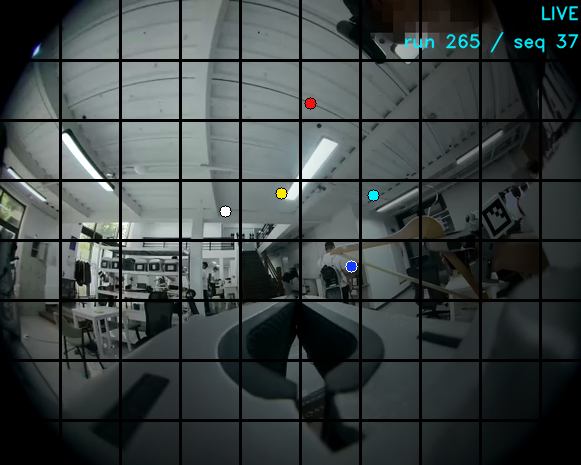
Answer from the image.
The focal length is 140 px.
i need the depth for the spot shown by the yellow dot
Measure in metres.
2.70 metres
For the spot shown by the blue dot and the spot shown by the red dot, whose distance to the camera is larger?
the spot shown by the blue dot
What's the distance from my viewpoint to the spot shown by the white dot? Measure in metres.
2.95 metres
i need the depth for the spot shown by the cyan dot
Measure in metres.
3.03 metres
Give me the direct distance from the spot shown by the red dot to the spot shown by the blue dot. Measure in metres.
3.29 metres
